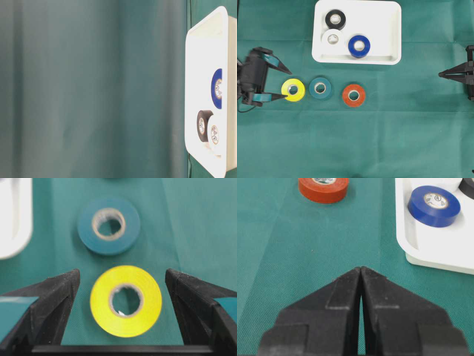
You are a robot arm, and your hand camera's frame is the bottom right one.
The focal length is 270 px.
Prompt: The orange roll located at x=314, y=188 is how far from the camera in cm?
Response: It's about 37.5 centimetres away.

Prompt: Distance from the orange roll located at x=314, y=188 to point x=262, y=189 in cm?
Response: Around 7.6 centimetres, point to point.

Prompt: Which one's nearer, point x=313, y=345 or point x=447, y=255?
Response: Closer: point x=313, y=345

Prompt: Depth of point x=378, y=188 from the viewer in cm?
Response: Maybe 41.9 centimetres.

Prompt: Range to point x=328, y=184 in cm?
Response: It's roughly 38.5 centimetres from the lens.

